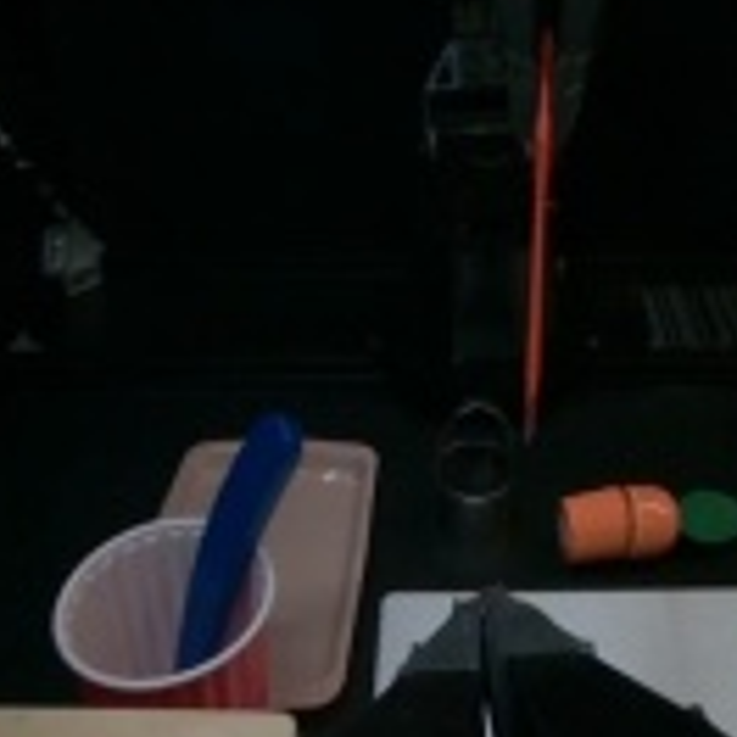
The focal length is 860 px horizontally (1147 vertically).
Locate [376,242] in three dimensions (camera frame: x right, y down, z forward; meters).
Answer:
(0.010, -0.094, 0.898)

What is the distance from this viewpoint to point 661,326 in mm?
785

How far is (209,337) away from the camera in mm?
813

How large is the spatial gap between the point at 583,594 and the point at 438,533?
0.352 ft

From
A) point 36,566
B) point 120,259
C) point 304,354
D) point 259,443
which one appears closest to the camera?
point 259,443

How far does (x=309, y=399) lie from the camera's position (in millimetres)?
730

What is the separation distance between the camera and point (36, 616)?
1.826 feet

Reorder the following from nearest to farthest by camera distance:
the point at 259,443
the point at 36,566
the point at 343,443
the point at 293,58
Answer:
the point at 259,443, the point at 36,566, the point at 343,443, the point at 293,58

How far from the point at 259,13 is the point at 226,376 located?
0.847 feet

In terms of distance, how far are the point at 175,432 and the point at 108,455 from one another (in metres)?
0.05

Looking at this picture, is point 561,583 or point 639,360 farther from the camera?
point 639,360

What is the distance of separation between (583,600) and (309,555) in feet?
0.60

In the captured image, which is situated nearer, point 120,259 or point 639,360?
point 639,360

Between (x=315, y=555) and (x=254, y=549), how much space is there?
16.5cm

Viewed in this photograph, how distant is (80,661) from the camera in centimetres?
39.7

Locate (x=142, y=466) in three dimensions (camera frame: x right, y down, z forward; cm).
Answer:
(-17.0, 5.7, 67.1)

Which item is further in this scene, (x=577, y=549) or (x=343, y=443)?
(x=343, y=443)

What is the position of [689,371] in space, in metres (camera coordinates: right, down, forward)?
(0.271, 0.001, 0.708)

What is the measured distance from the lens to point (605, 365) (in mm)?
709

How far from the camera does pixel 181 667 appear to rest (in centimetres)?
41.7

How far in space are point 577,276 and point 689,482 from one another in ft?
0.90

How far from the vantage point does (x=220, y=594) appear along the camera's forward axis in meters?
0.41

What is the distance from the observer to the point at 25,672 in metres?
0.52
